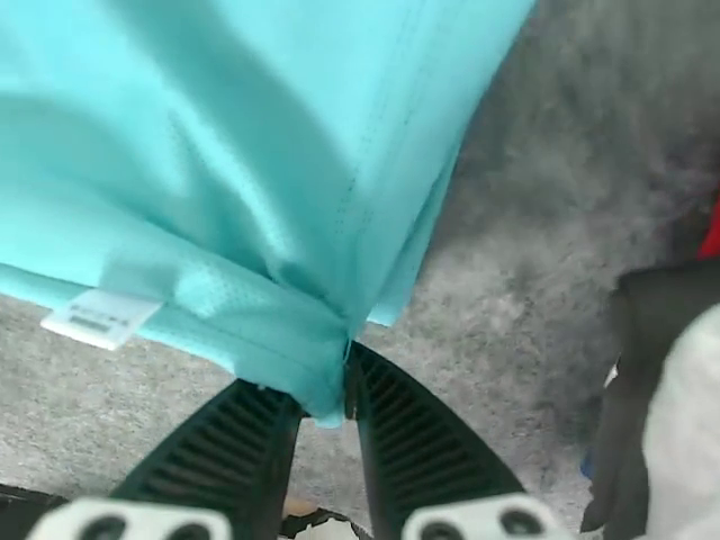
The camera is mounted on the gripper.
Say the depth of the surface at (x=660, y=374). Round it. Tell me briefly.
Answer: 9 centimetres.
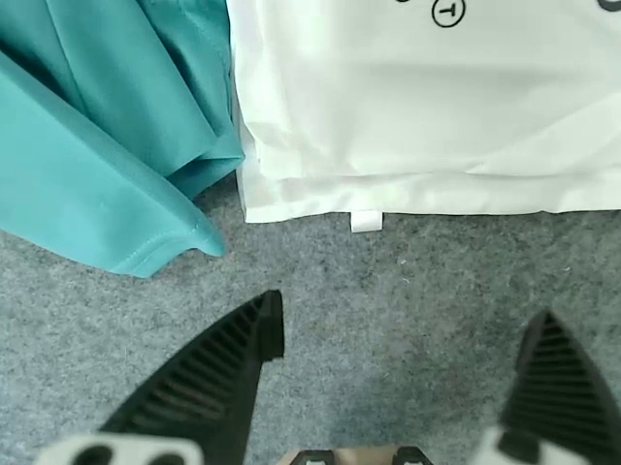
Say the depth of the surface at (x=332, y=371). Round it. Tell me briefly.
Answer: 23 centimetres.
